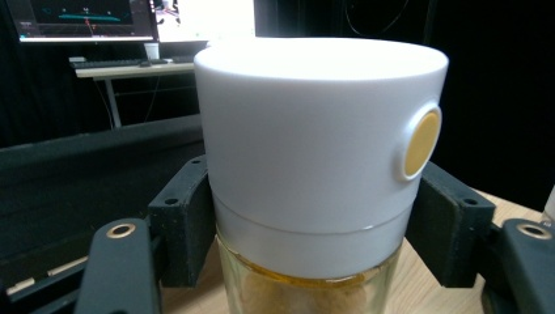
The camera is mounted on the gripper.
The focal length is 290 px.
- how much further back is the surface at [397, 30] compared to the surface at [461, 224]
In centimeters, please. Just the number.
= 119
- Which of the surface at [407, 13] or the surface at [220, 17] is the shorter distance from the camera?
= surface at [407, 13]
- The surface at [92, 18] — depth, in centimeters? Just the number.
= 167
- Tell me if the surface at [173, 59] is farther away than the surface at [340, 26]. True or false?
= true
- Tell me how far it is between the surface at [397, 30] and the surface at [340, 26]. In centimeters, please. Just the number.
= 36
